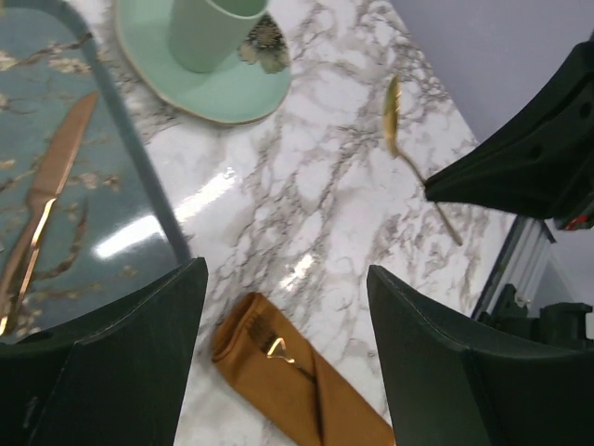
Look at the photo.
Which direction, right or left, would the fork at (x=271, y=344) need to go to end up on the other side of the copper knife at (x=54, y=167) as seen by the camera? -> left
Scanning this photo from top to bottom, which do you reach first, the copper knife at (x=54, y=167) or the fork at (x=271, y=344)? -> the copper knife
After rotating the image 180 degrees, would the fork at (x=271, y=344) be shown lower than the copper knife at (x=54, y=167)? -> no
